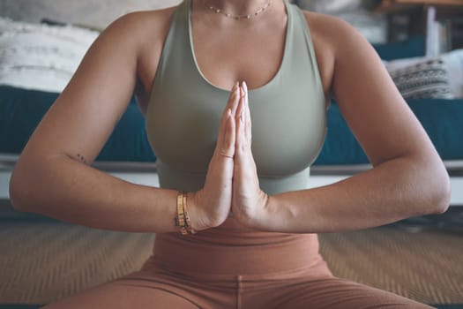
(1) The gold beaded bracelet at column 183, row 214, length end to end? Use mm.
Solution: 65 mm.
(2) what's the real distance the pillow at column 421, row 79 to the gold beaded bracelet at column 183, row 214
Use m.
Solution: Straight line: 1.538 m.
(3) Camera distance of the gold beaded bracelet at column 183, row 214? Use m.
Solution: 1.079 m from the camera.
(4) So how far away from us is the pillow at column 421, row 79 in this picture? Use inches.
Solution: About 94.3 in from the camera.
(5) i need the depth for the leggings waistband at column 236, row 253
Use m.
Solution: The camera is 1.164 m from the leggings waistband at column 236, row 253.
